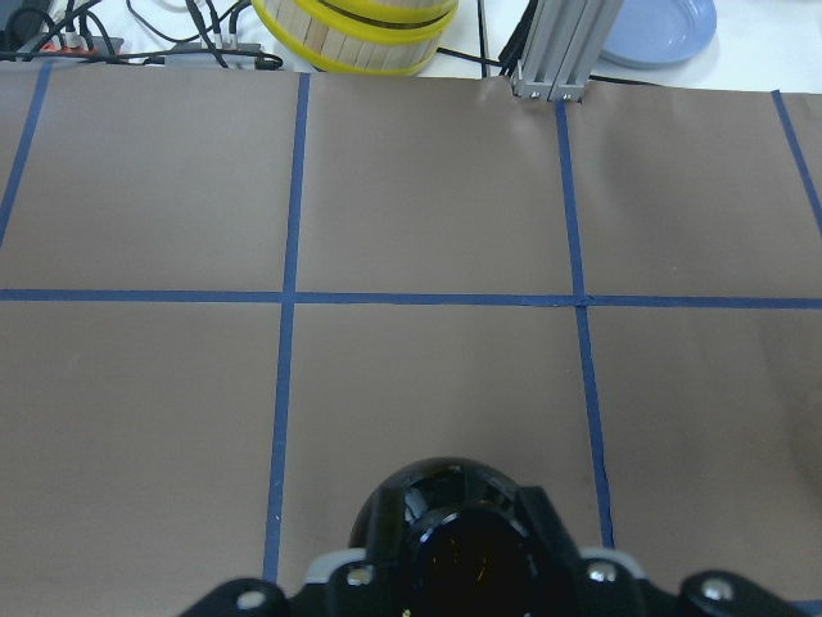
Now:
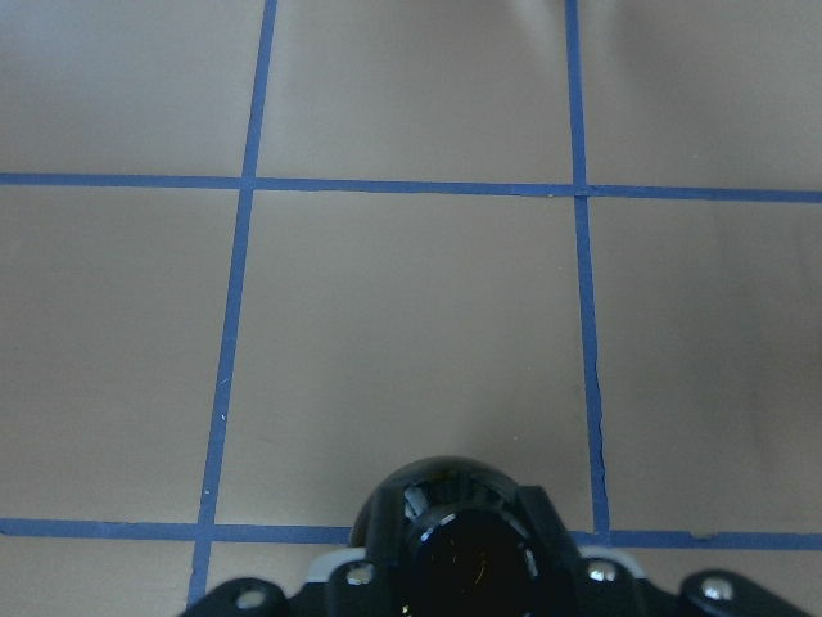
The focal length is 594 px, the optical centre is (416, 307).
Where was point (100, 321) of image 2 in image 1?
[159, 431]
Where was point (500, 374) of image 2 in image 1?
[522, 469]
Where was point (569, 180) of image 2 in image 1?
[570, 291]
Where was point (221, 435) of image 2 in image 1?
[277, 534]
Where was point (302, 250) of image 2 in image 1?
[341, 358]
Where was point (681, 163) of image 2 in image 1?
[663, 275]
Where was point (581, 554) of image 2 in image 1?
on the gripper
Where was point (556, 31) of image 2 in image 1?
[551, 158]
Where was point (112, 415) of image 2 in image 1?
[174, 520]
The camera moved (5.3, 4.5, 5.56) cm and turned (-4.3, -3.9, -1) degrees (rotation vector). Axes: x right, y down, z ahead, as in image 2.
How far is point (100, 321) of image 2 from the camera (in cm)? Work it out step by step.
Match in image 1: (159, 431)
Lens distortion: small
Corrected for the turn = (159, 431) rotated by (4.3, 3.9, 1) degrees = (207, 379)
Shift in x = 207 − 100 = 107 px
Pixels from centre = 207 − 416 = -209 px
Depth = (focal length × move right − pixels from centre × move ahead) / shift = (594 × 5.3 − (-209) × 5.56) / 107 = (3148.2 − (-1162.04)) / 107 = 4310.24 / 107 = 40.3 cm
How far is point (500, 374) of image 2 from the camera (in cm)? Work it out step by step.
Match in image 1: (522, 469)
Lens distortion: small
Corrected for the turn = (522, 469) rotated by (4.3, 3.9, 1) degrees = (560, 426)
Shift in x = 560 − 500 = 60 px
Pixels from centre = 560 − 416 = 144 px
Depth = (focal length × move right − pixels from centre × move ahead) / shift = (594 × 5.3 − 144 × 5.56) / 60 = (3148.2 − 800.64) / 60 = 2347.56 / 60 = 39.1 cm
